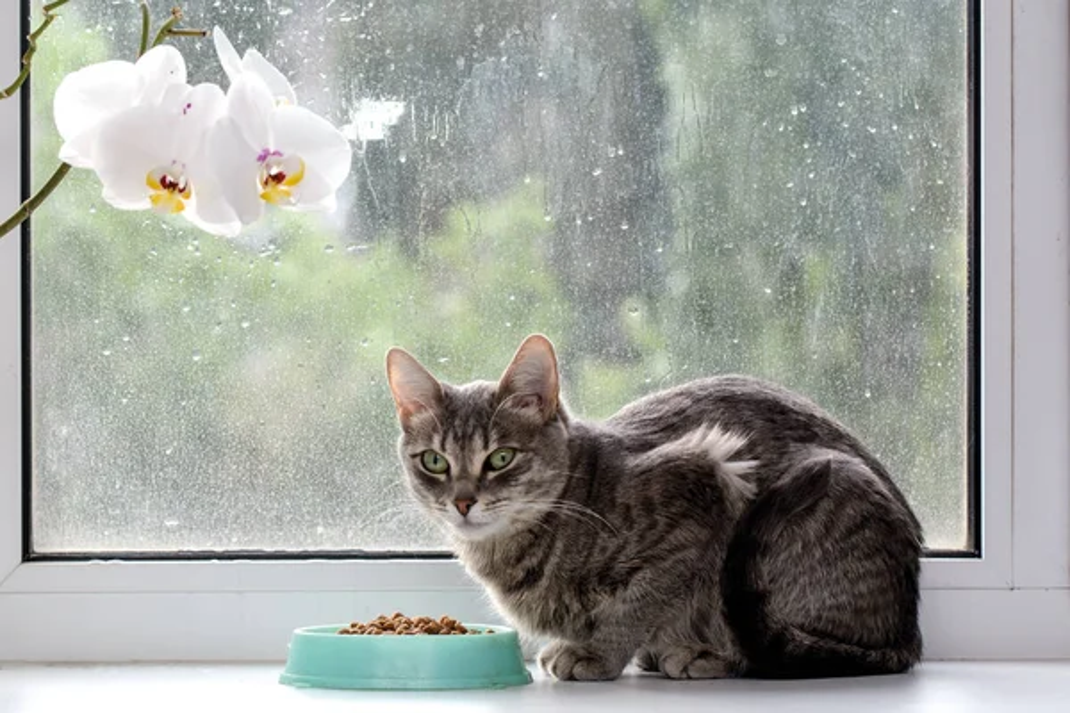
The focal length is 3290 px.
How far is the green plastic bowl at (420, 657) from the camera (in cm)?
201.3
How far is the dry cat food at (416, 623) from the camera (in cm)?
205.1
